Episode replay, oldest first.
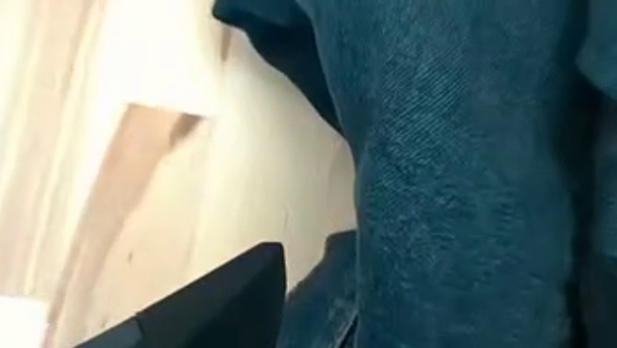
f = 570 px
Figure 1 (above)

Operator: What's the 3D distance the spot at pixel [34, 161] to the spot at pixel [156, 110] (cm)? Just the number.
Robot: 4.1
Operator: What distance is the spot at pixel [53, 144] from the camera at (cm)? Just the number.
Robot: 19.6
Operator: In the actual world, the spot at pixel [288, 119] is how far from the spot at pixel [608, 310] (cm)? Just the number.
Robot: 13.4
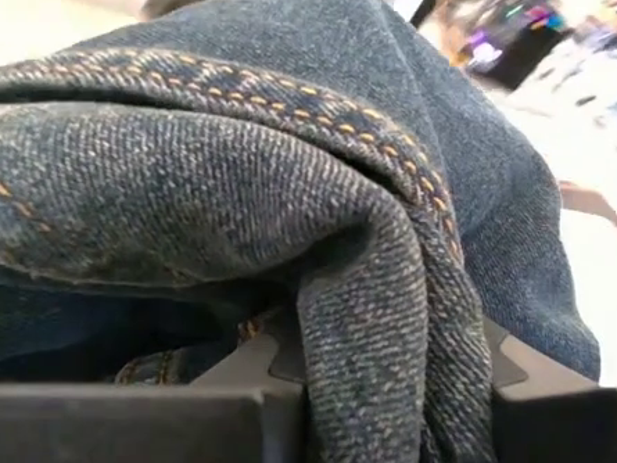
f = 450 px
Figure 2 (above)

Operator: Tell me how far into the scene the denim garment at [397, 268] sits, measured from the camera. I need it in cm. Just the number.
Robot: 7.0
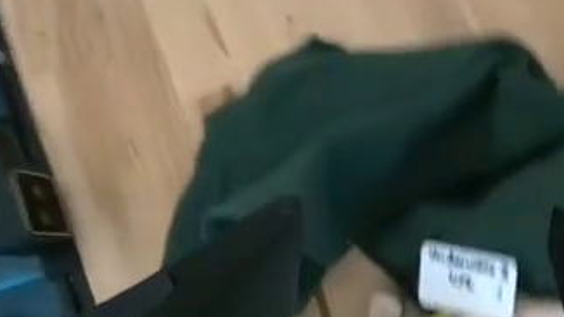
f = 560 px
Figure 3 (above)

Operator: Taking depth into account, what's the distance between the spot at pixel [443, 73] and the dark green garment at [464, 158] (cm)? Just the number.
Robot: 5.5
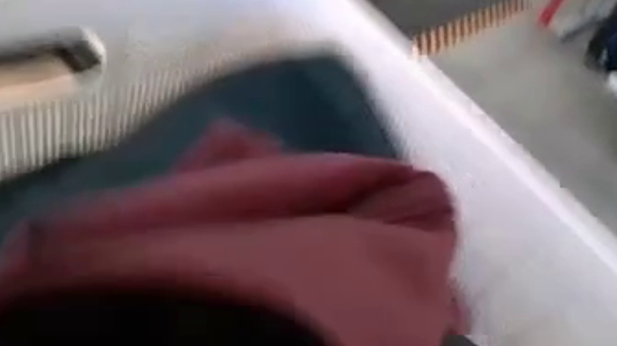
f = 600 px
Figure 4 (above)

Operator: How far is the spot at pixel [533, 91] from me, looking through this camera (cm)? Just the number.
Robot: 202.2
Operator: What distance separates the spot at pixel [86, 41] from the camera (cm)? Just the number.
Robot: 25.2
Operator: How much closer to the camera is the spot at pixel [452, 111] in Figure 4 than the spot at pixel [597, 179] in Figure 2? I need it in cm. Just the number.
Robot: 228.0
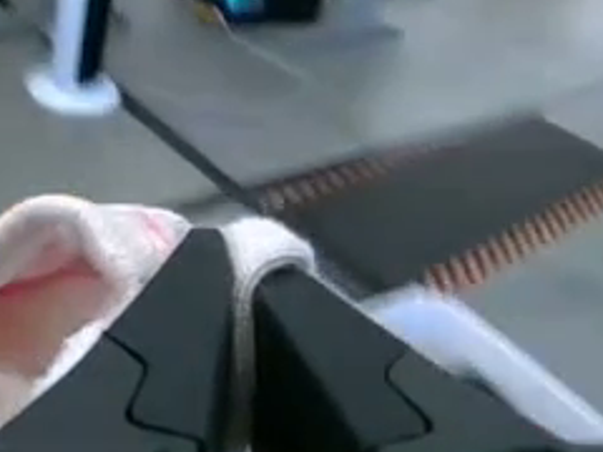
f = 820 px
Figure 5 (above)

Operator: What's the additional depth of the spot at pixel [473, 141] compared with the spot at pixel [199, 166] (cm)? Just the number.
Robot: 47.4
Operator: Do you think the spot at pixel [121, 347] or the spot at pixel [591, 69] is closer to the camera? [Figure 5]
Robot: spot at pixel [121, 347]
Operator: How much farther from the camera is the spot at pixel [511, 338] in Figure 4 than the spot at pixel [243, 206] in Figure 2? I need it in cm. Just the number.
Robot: 19.4
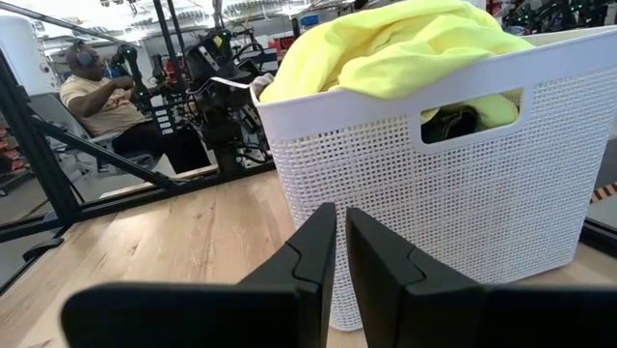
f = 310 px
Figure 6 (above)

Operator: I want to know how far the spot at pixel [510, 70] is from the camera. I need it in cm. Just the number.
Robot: 20.5
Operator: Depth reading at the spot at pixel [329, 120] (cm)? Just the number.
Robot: 19.8
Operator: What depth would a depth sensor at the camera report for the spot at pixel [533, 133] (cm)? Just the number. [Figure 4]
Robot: 185.9
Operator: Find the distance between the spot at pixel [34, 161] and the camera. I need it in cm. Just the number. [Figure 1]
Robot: 19.5
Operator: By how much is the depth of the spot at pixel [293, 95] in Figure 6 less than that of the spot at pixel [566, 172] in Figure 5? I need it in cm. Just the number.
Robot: 233.5
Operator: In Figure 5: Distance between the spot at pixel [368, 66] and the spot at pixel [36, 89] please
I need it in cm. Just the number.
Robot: 121.5
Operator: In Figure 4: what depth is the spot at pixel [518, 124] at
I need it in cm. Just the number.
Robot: 186.3
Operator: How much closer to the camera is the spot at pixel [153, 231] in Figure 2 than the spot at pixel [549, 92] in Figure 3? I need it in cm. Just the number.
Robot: 23.1
